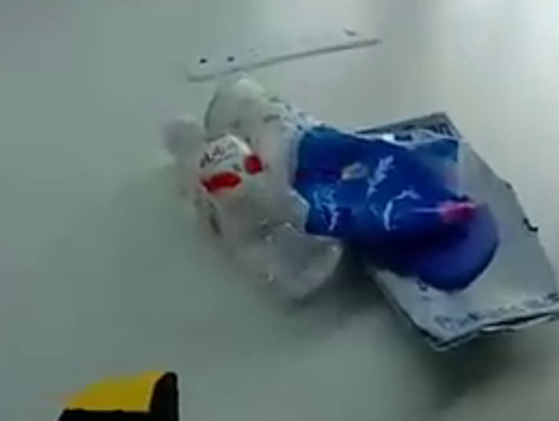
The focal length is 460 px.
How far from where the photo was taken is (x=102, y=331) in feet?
0.873

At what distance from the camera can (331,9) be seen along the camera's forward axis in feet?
2.266

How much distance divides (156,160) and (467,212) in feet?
0.849

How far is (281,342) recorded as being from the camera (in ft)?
0.876

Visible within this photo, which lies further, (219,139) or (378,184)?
(219,139)

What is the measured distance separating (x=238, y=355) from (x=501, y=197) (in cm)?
21.9

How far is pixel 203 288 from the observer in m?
0.294

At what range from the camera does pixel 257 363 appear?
0.256 metres

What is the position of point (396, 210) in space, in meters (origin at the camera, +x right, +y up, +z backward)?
(0.070, 0.000, -0.268)

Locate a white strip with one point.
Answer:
(281, 57)

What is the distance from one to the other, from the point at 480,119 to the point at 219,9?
1.436 ft

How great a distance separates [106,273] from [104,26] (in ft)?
1.485

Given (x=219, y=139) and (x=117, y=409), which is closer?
(x=117, y=409)

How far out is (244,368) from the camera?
0.253m

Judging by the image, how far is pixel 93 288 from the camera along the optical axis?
0.289m

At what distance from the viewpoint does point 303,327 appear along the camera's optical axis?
27.5 centimetres

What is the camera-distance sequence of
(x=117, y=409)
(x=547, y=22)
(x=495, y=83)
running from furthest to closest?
1. (x=547, y=22)
2. (x=495, y=83)
3. (x=117, y=409)

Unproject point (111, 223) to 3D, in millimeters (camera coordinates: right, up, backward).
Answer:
(-131, -11, -332)
